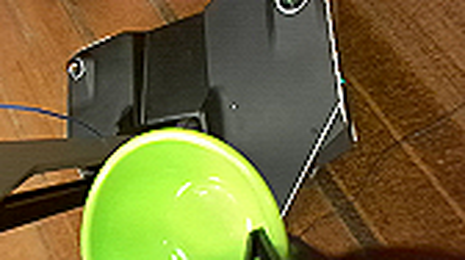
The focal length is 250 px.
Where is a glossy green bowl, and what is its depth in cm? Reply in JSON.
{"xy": [181, 200], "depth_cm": 16.4}
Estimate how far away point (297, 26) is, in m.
0.437
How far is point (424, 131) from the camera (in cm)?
61.3
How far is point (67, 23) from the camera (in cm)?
102.3
